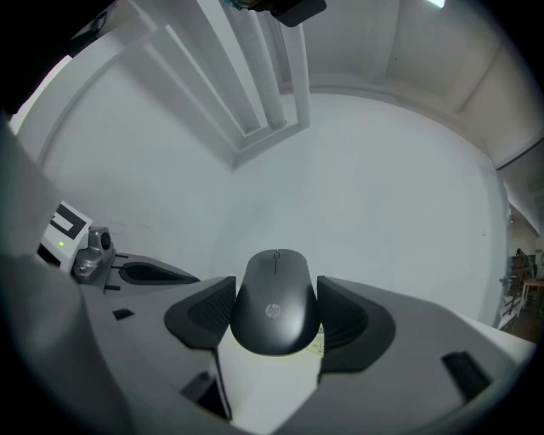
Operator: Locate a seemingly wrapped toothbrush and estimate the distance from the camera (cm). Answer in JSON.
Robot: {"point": null, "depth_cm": null}
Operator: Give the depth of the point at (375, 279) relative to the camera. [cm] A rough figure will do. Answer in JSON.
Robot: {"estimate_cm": 56}
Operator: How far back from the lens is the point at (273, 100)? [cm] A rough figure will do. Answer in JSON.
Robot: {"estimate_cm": 73}
